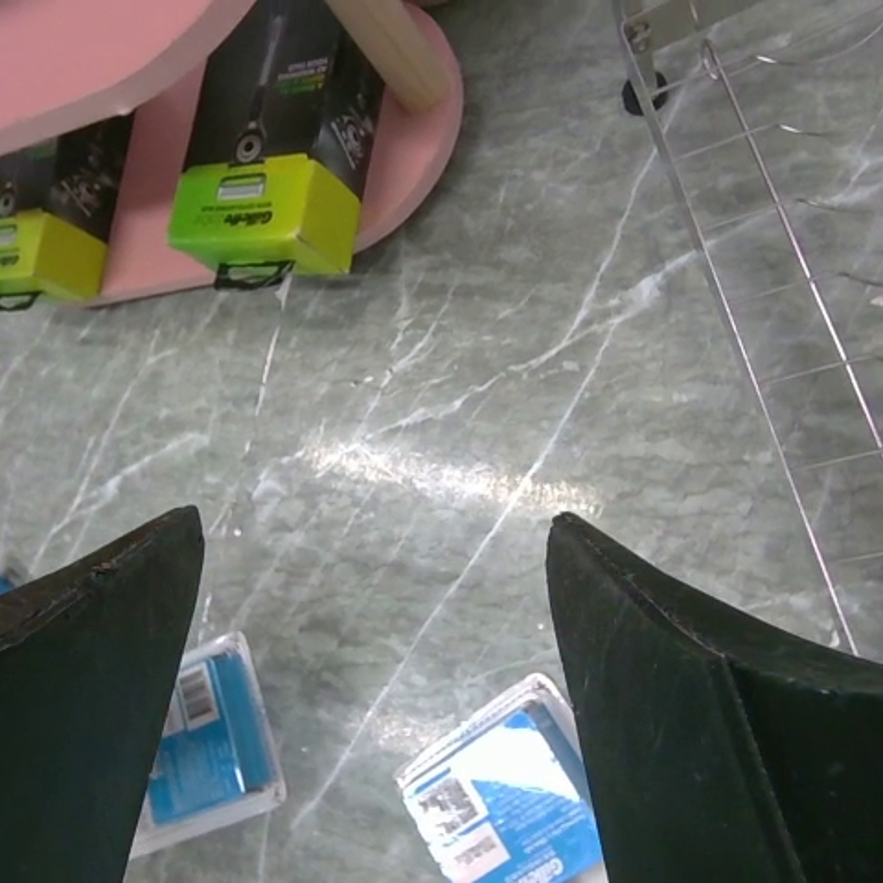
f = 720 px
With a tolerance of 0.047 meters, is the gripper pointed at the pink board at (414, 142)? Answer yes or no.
No
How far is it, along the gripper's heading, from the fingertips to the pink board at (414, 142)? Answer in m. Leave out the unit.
0.323
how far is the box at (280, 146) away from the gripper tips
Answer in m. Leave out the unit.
0.312
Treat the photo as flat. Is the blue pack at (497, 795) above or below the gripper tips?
Below
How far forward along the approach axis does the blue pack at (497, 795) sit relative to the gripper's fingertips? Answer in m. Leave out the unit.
0.006
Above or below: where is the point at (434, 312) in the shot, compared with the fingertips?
Above
